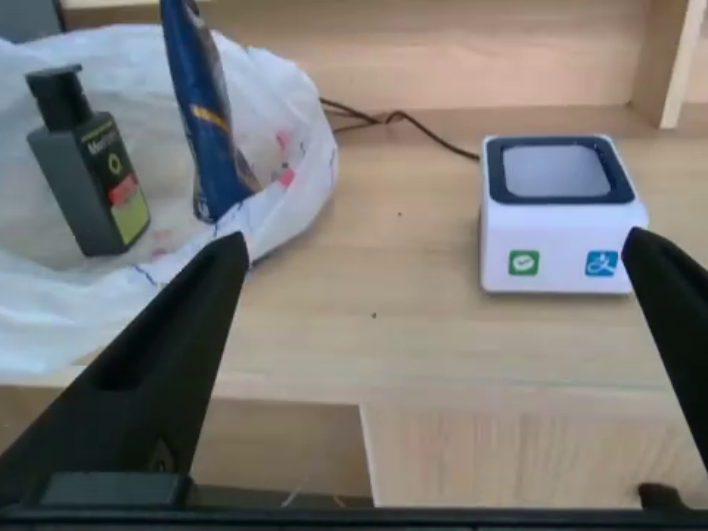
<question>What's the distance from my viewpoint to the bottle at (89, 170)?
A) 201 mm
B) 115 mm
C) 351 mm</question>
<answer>C</answer>
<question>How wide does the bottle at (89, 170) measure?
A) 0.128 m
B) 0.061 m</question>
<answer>B</answer>
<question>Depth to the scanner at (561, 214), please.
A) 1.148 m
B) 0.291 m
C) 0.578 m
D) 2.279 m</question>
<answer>B</answer>
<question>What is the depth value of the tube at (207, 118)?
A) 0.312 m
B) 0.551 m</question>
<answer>A</answer>
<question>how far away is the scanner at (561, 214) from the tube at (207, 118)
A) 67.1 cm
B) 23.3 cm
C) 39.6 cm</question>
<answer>B</answer>
